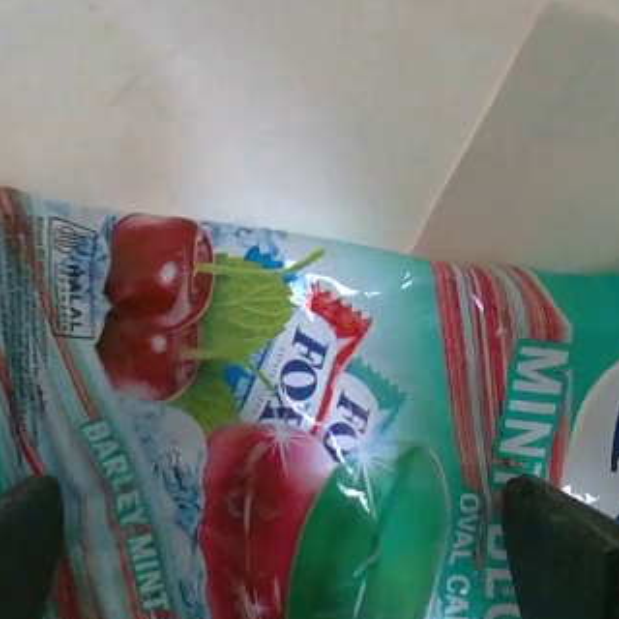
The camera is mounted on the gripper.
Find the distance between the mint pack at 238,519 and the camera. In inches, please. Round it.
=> ~5 inches
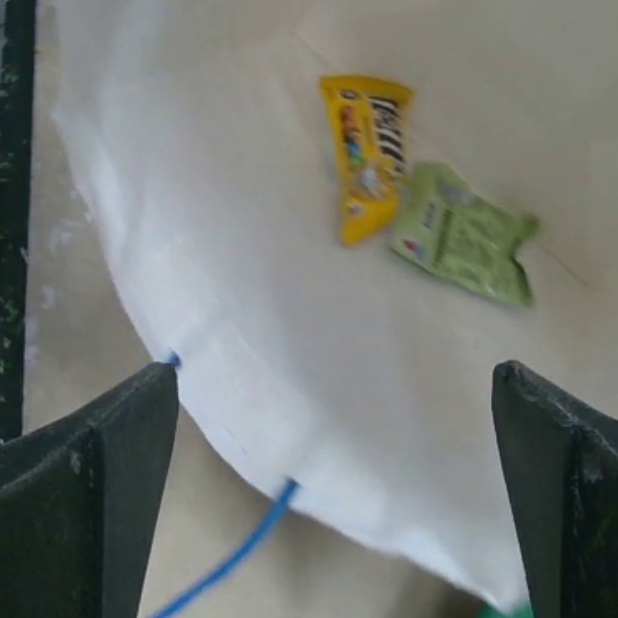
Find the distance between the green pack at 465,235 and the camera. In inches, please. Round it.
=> ~17 inches
